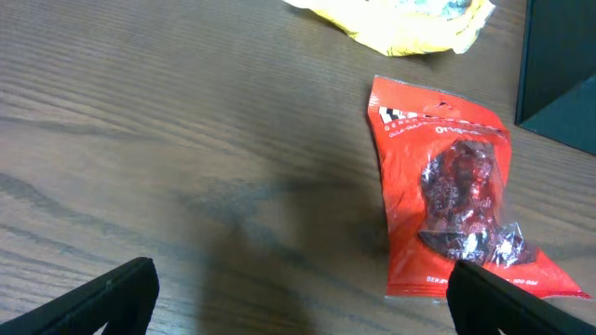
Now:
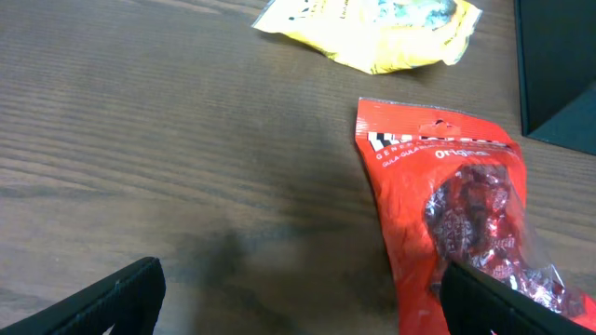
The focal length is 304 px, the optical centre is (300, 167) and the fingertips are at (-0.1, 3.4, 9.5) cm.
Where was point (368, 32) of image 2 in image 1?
[388, 16]
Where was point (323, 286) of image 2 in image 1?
[328, 231]
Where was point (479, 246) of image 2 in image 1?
[462, 205]
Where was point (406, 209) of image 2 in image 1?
[405, 174]
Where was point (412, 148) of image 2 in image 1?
[416, 123]
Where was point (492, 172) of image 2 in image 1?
[481, 148]
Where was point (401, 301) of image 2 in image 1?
[393, 248]
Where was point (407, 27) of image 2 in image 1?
[424, 15]
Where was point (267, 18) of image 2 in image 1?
out of view
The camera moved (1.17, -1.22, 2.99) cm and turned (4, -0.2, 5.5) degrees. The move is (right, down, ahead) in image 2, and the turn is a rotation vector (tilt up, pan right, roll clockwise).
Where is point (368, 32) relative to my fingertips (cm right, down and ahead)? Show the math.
Match in image 1: (388, 16)
Lens distortion: small
Corrected for the turn = (388, 16) rotated by (-4, 0.2, -5.5) degrees = (373, 34)
Parallax in x = 373 - 368 = 5 px, too small to triangulate
Estimated depth: about 23.4 cm
Right of the camera = (x - centre x) * depth / focal length = (368 - 300) * 23.4 / 304 = 5.2 cm
Down from the camera = (y - centre y) * depth / focal length = (32 - 167) * 23.4 / 304 = -10.4 cm
From the fingertips = (right, down, depth) - fingertips = (5.2, -10.4, 23.4) - (-0.1, 3.4, 9.5) = (5.3, -13.8, 13.9) cm
Between the fingers? no
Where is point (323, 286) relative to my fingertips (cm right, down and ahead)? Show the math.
Match in image 1: (328, 231)
Lens distortion: small
Corrected for the turn = (328, 231) rotated by (-4, 0.2, -5.5) degrees = (337, 250)
Parallax in y = 250 - 286 = -36 px
Pixels from centre = 250 - 167 = 83 px
Depth = (focal length * move down - pixels from centre * move ahead) / parallax = (304 * (-1.22) - 83 * 2.99) / (-36) = (-370.88 - 248.17) / (-36) = -619.05 / (-36) = 17.2 cm
Right of the camera = (x - centre x) * depth / focal length = (323 - 300) * 17.2 / 304 = 1.3 cm
Down from the camera = (y - centre y) * depth / focal length = (286 - 167) * 17.2 / 304 = 6.7 cm
From the fingertips = (right, down, depth) - fingertips = (1.3, 6.7, 17.2) - (-0.1, 3.4, 9.5) = (1.4, 3.3, 7.7) cm
Between the fingers? no
